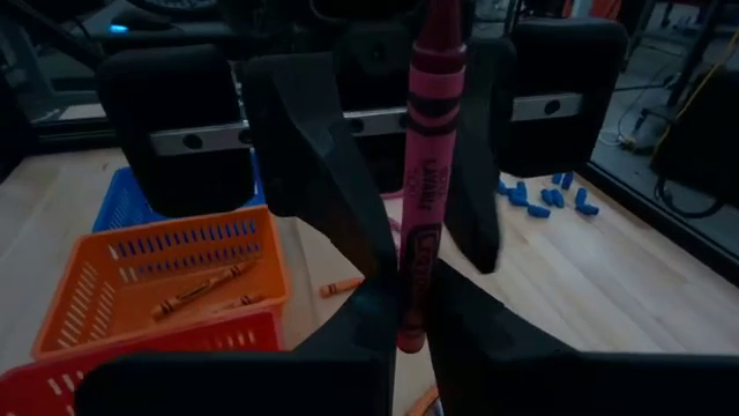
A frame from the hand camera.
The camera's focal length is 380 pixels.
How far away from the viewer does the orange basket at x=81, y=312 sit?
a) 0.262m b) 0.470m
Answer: a
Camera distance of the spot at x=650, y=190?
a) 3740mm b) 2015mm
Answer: b
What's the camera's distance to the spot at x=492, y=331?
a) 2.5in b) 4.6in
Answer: a
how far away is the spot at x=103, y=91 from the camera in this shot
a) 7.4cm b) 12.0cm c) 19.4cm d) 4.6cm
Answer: b
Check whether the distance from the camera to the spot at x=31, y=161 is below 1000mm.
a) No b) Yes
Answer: b
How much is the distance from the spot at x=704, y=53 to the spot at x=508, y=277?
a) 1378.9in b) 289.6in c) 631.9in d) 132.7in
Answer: d
